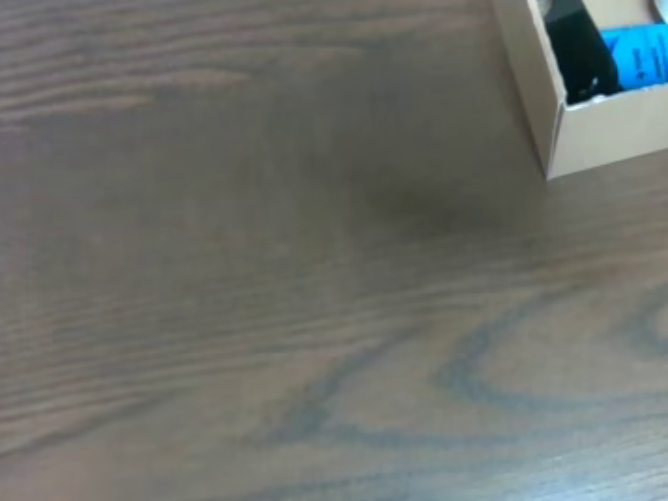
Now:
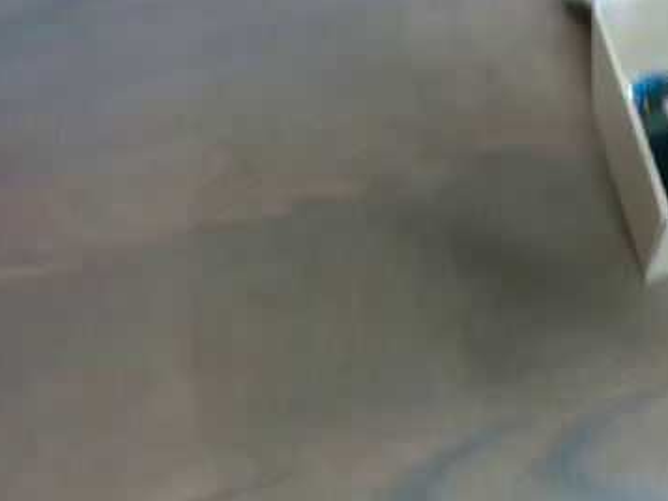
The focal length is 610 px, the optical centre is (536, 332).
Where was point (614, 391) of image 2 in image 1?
[516, 296]
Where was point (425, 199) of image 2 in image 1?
[305, 91]
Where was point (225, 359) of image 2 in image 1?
[82, 274]
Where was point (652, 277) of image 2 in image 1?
[553, 174]
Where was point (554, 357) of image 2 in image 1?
[453, 263]
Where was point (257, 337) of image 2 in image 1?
[118, 248]
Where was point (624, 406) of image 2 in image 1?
[526, 311]
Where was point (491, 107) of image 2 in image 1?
out of view
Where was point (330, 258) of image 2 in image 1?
[198, 159]
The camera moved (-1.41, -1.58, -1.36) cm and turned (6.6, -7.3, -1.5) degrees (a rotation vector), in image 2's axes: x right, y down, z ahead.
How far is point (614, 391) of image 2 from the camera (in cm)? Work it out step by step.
Match in image 1: (516, 296)
Lens distortion: small
Corrected for the turn = (516, 296) rotated by (-6.6, 7.3, 1.5) degrees = (594, 367)
Parallax in y = 367 - 391 = -24 px
Pixels from centre = 367 - 332 = 35 px
Depth = (focal length * move down - pixels from centre * move ahead) / parallax = (610 * (-1.58) - 35 * (-1.36)) / (-24) = (-963.8 - (-47.6)) / (-24) = -916.2 / (-24) = 38.2 cm
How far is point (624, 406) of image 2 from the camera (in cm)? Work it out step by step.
Match in image 1: (526, 311)
Lens distortion: small
Corrected for the turn = (526, 311) rotated by (-6.6, 7.3, 1.5) degrees = (604, 382)
Parallax in y = 382 - 406 = -24 px
Pixels from centre = 382 - 332 = 50 px
Depth = (focal length * move down - pixels from centre * move ahead) / parallax = (610 * (-1.58) - 50 * (-1.36)) / (-24) = (-963.8 - (-68)) / (-24) = -895.8 / (-24) = 37.3 cm
